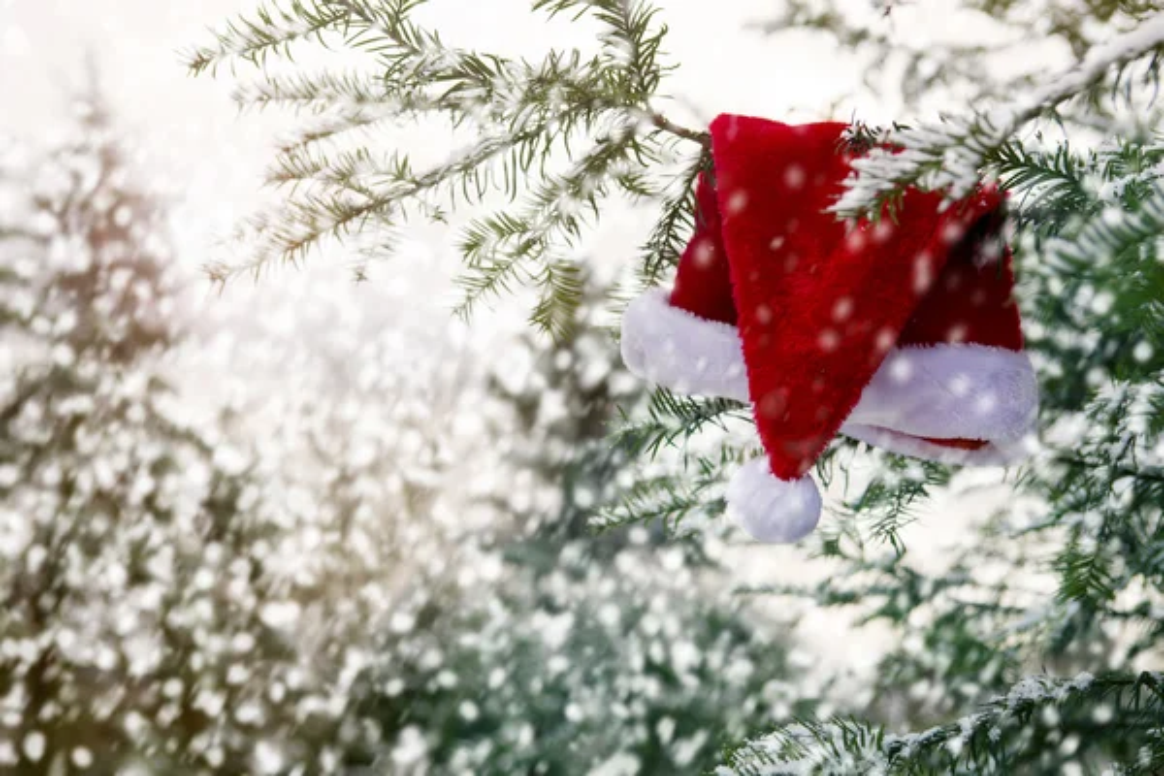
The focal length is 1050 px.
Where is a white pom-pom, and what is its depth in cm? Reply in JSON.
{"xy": [773, 503], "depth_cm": 71.1}
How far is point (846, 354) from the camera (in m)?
0.67
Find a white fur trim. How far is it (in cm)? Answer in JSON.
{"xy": [883, 402], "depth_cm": 71.4}
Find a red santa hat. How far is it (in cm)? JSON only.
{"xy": [837, 319], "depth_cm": 66.9}
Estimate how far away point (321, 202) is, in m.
0.80
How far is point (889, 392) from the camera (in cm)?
71.1
